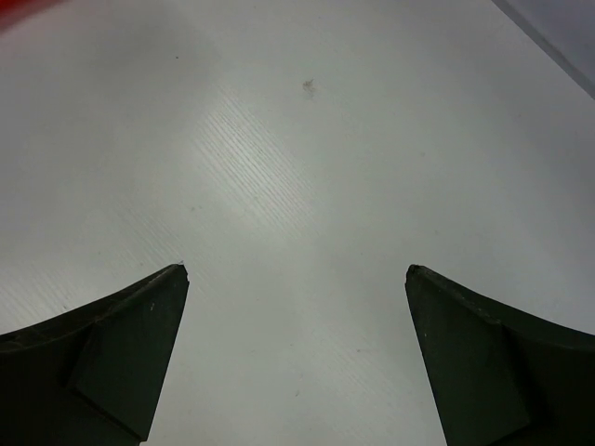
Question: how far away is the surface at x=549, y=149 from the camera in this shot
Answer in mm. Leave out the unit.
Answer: 405

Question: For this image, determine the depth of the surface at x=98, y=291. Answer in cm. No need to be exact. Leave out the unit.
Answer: 32

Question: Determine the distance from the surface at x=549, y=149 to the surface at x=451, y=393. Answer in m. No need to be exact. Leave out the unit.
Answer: 0.41

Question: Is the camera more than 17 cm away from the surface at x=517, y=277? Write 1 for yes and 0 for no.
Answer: 1

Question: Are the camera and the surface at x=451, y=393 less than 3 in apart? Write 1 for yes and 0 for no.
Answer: 0

